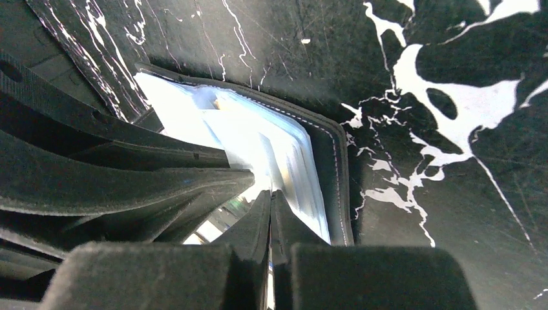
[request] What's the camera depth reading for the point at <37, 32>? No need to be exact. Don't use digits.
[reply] Thirty-five centimetres.
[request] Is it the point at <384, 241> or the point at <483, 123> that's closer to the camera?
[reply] The point at <483, 123>.
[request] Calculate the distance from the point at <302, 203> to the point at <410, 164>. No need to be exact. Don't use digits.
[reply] Six centimetres.
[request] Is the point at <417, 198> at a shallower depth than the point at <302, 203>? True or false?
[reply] True.
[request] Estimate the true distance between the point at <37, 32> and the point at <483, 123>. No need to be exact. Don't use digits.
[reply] Forty-seven centimetres.
